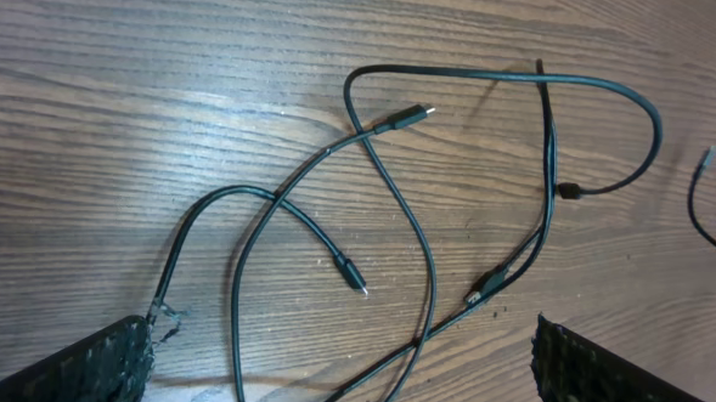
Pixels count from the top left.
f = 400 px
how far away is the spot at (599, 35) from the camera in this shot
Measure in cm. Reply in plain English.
From the look of it, the spot at (599, 35) is 37.3 cm from the camera.
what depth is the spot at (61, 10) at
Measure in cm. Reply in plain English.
Looking through the camera, the spot at (61, 10) is about 17.6 cm away.
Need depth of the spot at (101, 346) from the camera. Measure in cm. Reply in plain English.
Looking through the camera, the spot at (101, 346) is about 7.5 cm away.
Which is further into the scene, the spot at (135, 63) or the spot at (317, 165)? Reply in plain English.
Comparing the spot at (135, 63) with the spot at (317, 165), the object at greater depth is the spot at (317, 165).
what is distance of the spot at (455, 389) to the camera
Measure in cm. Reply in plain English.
The spot at (455, 389) lies at roughly 32.4 cm from the camera.
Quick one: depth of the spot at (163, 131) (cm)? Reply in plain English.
The camera depth at the spot at (163, 131) is 20.2 cm.
